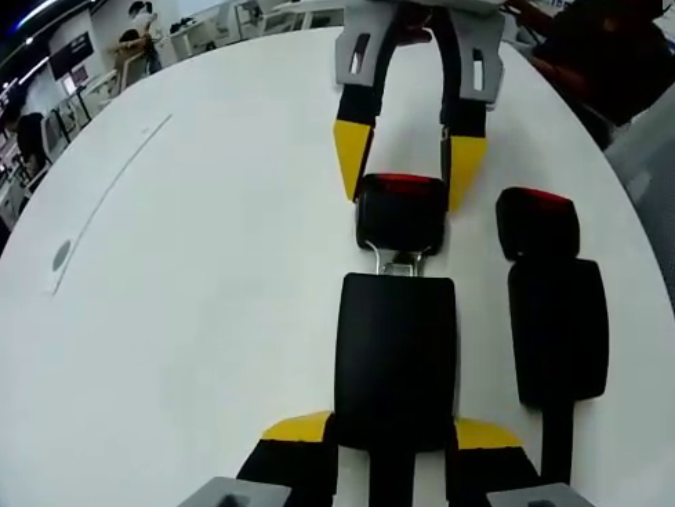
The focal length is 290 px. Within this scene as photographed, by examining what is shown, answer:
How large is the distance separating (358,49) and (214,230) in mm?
152

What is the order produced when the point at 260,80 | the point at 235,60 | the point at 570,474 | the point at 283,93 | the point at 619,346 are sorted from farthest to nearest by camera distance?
the point at 235,60
the point at 260,80
the point at 283,93
the point at 619,346
the point at 570,474

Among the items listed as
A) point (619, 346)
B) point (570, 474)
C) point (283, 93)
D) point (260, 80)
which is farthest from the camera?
point (260, 80)

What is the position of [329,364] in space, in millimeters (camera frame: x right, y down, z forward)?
(-5, 54, 138)

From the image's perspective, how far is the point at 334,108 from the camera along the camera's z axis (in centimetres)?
27.6

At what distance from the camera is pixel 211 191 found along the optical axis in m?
0.223

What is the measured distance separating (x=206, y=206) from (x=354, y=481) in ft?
0.683

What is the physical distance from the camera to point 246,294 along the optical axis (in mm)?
166

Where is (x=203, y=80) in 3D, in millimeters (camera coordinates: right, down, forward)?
(-249, -305, 418)

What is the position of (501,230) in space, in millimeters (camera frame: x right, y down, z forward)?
(100, -16, 159)

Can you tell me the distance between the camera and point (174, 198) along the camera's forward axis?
22.8cm

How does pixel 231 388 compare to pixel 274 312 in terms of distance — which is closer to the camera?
pixel 231 388

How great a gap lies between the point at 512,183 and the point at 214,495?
25.0 cm

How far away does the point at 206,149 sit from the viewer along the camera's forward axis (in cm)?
26.4

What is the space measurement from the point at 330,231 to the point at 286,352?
7.9 centimetres

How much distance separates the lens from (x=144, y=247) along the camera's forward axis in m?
0.201

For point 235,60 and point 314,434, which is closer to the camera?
point 314,434

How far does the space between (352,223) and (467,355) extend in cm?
10.5

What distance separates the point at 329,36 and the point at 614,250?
0.600 m

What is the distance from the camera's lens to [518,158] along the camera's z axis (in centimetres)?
21.2

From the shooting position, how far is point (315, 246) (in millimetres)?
179

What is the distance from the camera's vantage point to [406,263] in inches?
6.41
